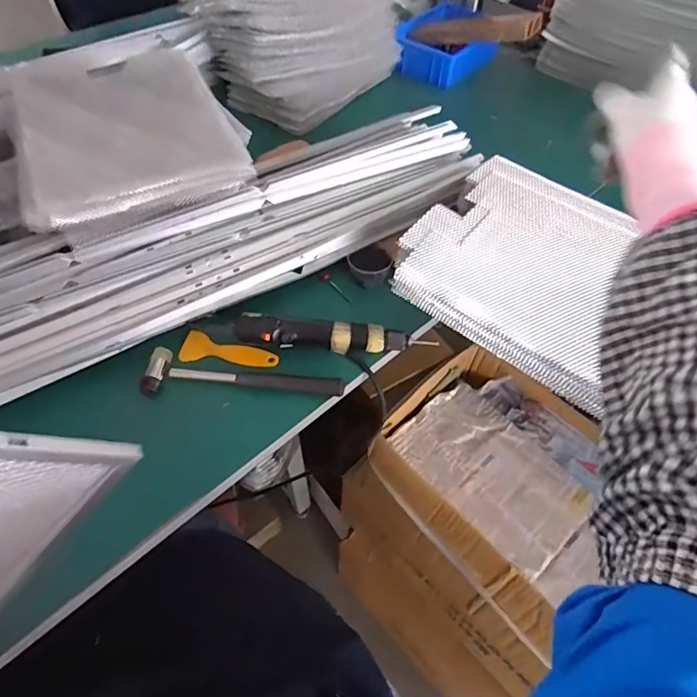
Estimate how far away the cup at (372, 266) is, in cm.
69.6
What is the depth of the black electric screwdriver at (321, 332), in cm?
63.2
